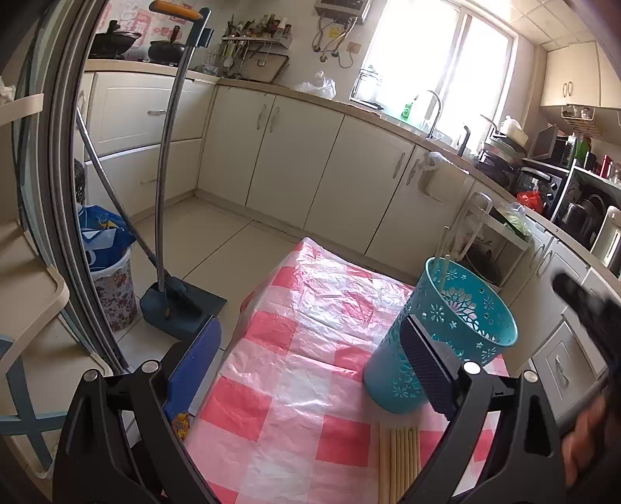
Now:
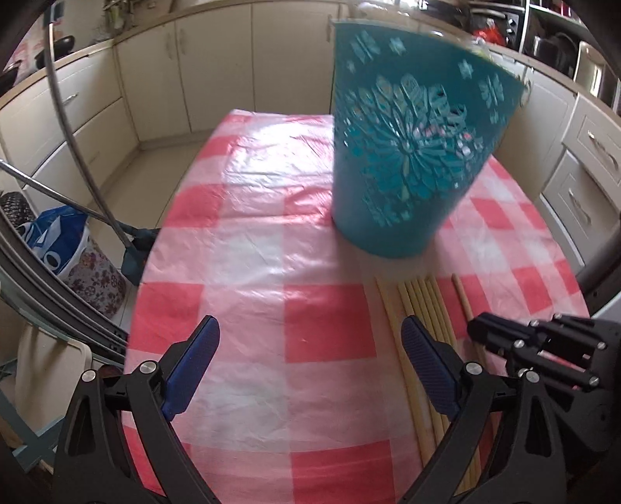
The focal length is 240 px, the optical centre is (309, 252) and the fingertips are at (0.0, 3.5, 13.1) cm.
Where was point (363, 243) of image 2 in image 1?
[377, 399]
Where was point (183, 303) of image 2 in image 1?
[255, 404]
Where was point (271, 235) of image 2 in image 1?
[322, 377]
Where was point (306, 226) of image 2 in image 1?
[346, 378]
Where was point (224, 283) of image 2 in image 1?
[286, 400]
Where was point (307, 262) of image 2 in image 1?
[341, 403]
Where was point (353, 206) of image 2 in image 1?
[382, 378]
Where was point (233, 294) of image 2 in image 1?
[292, 410]
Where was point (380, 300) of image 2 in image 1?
[378, 437]
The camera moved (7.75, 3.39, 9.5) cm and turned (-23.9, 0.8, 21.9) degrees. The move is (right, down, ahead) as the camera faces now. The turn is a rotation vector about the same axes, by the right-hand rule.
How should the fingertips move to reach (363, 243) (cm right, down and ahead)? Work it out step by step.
Same point in image 1: (377, 399)
Lens distortion: too large to triangulate
Estimated depth ~ 19.1 cm
Right of the camera = (x - centre x) * depth / focal length = (363 - 309) * 19.1 / 240 = 4.3 cm
Down from the camera = (y - centre y) * depth / focal length = (243 - 252) * 19.1 / 240 = -0.7 cm
Offset = (right, down, depth) - fingertips = (4.3, -0.7, 19.1) - (0.0, 3.5, 13.1) = (4.3, -4.2, 6.0) cm
Between the fingers? no
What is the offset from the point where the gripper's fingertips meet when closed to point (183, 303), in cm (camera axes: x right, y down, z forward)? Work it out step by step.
Same point in image 1: (255, 404)
Lens distortion: too large to triangulate
Estimated depth ~ 15.2 cm
Right of the camera ~ -9.1 cm
Down from the camera ~ 3.7 cm
Offset = (right, down, depth) - fingertips = (-9.1, 3.7, 15.2) - (0.0, 3.5, 13.1) = (-9.1, 0.2, 2.1) cm
Between the fingers? no
